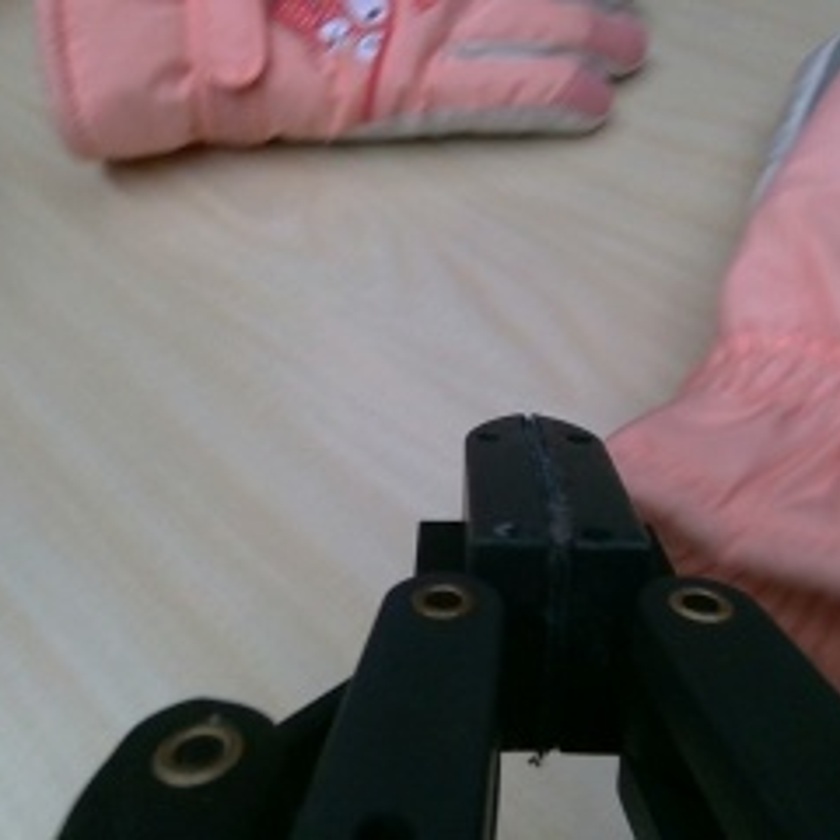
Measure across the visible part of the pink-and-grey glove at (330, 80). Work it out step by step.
Physical span ≈ 18.3 cm
Edge pixels: (50, 80), (614, 80)
Span in pixels = 614 - 50 = 564 px
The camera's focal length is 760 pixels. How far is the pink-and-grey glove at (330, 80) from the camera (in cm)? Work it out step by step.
Distance from the camera = focal length · physical span / span in pixels = 760 · 18.3 / 564 = 24.7 cm
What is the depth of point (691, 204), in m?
0.245
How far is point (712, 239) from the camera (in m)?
0.236
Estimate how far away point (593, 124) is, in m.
0.261
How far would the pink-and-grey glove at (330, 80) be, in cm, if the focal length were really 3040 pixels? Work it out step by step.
Distance from the camera = focal length · physical span / span in pixels = 3040 · 18.3 / 564 = 98.6 cm
